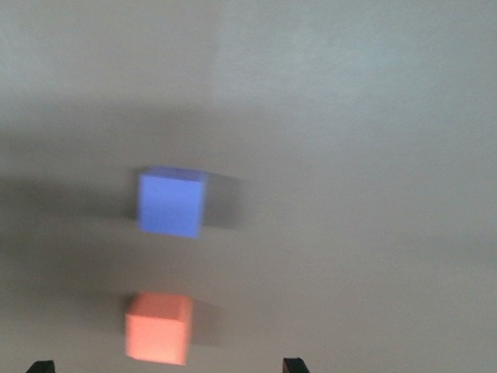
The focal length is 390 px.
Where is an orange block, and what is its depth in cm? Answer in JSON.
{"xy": [158, 318], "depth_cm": 45.2}
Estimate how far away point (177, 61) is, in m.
0.406
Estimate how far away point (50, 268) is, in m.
0.515
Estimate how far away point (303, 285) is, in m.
0.472
